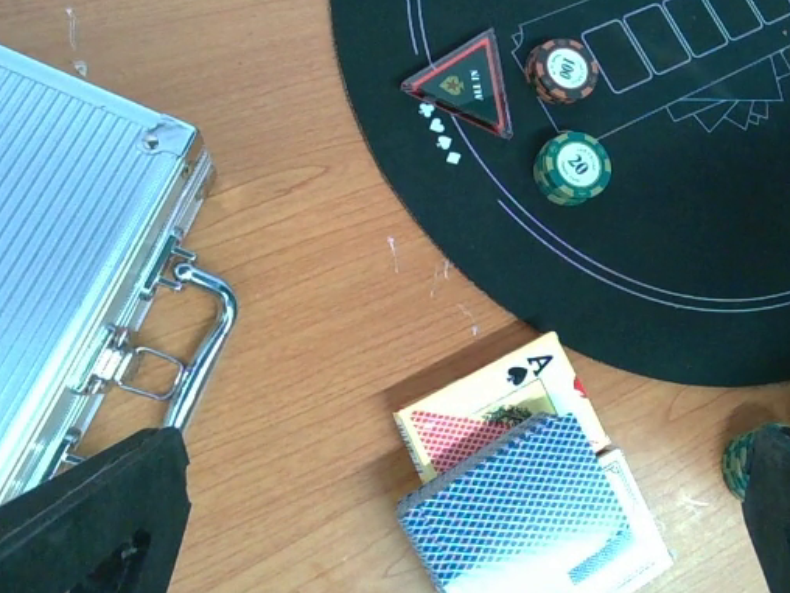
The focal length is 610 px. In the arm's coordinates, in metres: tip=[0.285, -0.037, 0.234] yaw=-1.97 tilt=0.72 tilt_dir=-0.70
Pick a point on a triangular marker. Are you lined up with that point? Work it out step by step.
Triangular marker: at (462, 81)
Spot straight below the gripper: (355, 421)
Gap right in the picture ≈ 0.055 m
Gap up in the picture ≈ 0.192 m
Picture right, in the arm's axes = (cos(yaw), sin(yaw)) = (cos(-1.97), sin(-1.97)) = (-0.389, -0.921)
Picture up, in the arm's axes = (-sin(yaw), cos(yaw)) = (0.921, -0.389)
Move = gap right × picture right + gap up × picture up = 0.055 × (-0.389, -0.921) + 0.192 × (0.921, -0.389) = (0.155, -0.125) m
New position = tip + move = (0.285, -0.037) + (0.155, -0.125) = (0.440, -0.162) m
Length of the move = √(0.155² + (-0.125)²) = 0.199 m
Lined up (within 0.02 m)? 0.199 ≥ 0.02, so no
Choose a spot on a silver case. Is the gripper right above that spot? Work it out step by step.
Silver case: at (89, 182)
Spot straight below the gripper: (355, 421)
Gap right in the picture ≈ -0.114 m
Gap up in the picture ≈ 0.094 m
Picture right, in the arm's axes = (cos(yaw), sin(yaw)) = (cos(-1.97), sin(-1.97)) = (-0.389, -0.921)
Picture up, in the arm's axes = (-sin(yaw), cos(yaw)) = (0.921, -0.389)
Move = gap right × picture right + gap up × picture up = -0.114 × (-0.389, -0.921) + 0.094 × (0.921, -0.389) = (0.131, 0.068) m
New position = tip + move = (0.285, -0.037) + (0.131, 0.068) = (0.416, 0.031) m
Length of the move = √(0.131² + 0.068²) = 0.148 m
Lined up (within 0.02 m)? 0.148 ≥ 0.02, so no
